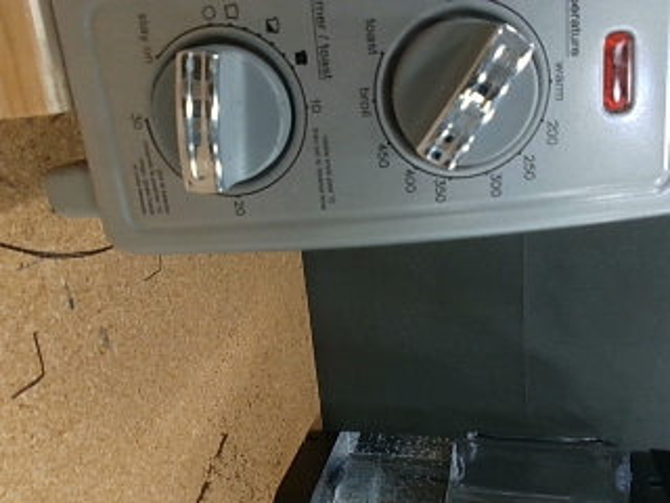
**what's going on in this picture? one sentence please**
it's a sideways close-up of a grey toaster oven's control panel with two knobs, sitting by a speckled tan surface, with some clear plastic-looking stuff near the bottom.

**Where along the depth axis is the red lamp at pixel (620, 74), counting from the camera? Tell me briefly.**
Depth: 158 millimeters.

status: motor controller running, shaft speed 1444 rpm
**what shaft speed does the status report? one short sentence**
the shaft speed is 1444 rpm.

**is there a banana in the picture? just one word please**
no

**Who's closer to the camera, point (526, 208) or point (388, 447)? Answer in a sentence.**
It's point (526, 208).

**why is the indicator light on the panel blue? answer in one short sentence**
the indicator light is actually red, not blue.

